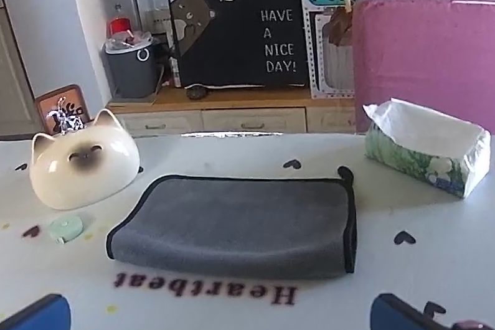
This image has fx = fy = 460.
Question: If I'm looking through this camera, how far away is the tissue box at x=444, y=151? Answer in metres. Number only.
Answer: 0.551

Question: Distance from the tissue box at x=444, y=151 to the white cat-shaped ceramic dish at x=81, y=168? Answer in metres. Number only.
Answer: 0.505

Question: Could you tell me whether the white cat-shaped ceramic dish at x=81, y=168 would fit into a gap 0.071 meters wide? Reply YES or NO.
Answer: NO

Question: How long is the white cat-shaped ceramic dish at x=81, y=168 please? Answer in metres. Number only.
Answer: 0.173

